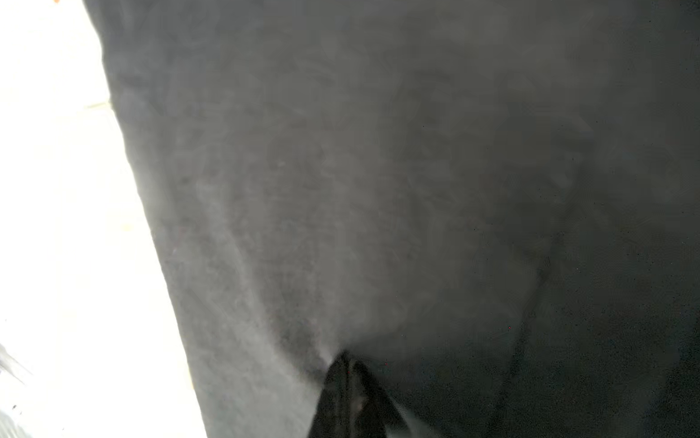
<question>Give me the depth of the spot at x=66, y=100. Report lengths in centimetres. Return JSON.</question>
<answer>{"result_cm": 10}</answer>
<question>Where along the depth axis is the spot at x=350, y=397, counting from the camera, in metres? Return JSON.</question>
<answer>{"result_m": 0.08}</answer>
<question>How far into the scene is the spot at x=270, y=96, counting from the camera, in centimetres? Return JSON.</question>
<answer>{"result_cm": 7}</answer>
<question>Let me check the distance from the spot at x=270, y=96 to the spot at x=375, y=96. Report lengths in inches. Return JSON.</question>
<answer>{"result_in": 1}</answer>
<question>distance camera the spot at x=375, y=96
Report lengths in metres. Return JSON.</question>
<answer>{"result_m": 0.06}</answer>
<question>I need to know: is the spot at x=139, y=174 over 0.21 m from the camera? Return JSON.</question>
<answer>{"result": false}</answer>
